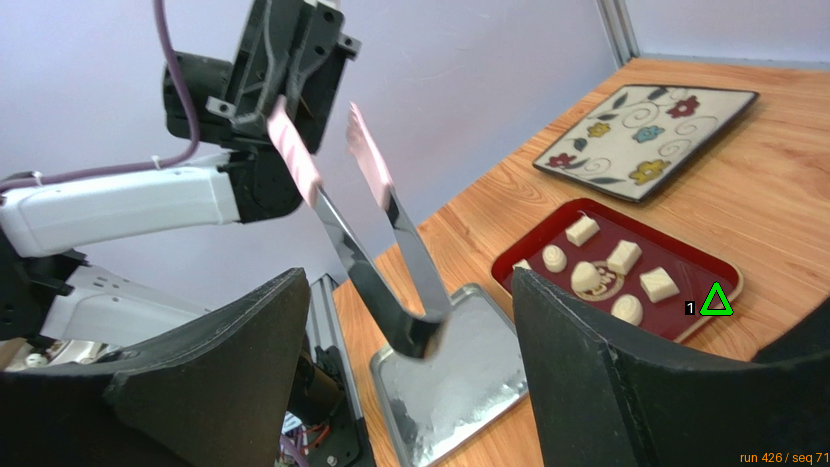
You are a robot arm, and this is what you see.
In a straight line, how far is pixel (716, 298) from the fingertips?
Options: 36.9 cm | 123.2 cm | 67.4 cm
36.9 cm
